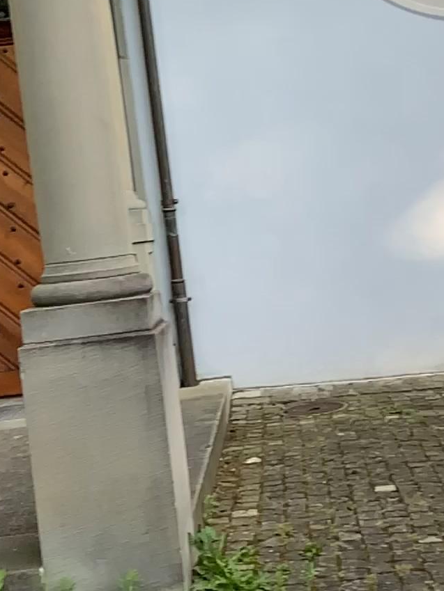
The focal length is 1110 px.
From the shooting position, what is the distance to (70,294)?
339 centimetres

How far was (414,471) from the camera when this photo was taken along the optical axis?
4.65 metres

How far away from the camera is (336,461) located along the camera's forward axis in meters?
4.97

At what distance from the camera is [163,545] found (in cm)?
344

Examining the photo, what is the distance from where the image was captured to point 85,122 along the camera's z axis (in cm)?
340

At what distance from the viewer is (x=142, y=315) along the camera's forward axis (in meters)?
3.41

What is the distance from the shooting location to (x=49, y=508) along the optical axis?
11.1 ft

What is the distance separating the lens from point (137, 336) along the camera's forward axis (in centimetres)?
338

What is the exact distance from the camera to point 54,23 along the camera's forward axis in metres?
3.35
